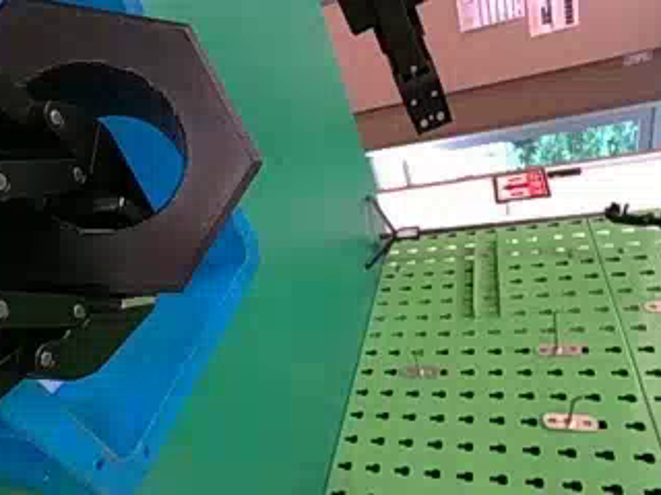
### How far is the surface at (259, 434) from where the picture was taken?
about 0.576 m

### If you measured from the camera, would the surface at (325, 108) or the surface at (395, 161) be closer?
the surface at (325, 108)

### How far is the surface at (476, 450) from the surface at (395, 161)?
about 3.061 m

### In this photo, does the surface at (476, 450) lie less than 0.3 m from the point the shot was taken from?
nope

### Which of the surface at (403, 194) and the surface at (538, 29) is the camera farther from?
the surface at (538, 29)

